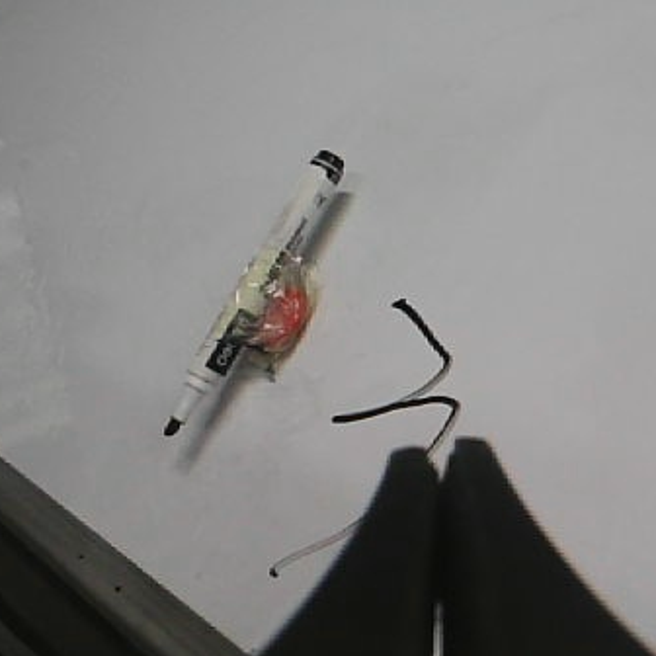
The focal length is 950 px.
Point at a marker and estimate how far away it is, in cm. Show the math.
Pixel: (289, 237)
Opposite edges: (168, 434), (336, 157)
Size in the image = √((336 - 168)² + (434 - 157)²) = 324 px
True size ≈ 14.3 cm
Depth = focal length · true size / size in the image = 950 · 14.3 / 324 = 41.9 cm
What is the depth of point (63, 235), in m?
0.57
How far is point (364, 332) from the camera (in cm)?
39.4
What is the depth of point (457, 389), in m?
0.35
